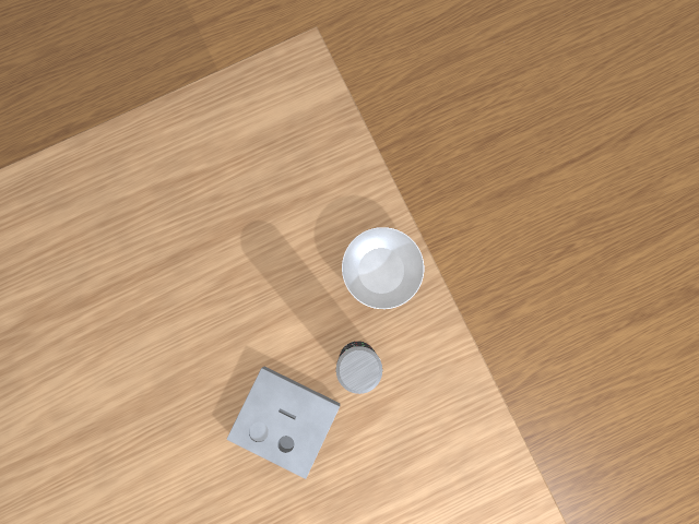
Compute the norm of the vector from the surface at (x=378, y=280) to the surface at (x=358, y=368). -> 174 millimeters
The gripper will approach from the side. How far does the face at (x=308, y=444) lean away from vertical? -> 90 deg
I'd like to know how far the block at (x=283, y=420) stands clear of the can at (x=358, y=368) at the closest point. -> 37 millimeters
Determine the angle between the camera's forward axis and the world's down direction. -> 6 deg
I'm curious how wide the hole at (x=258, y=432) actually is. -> 26 millimeters
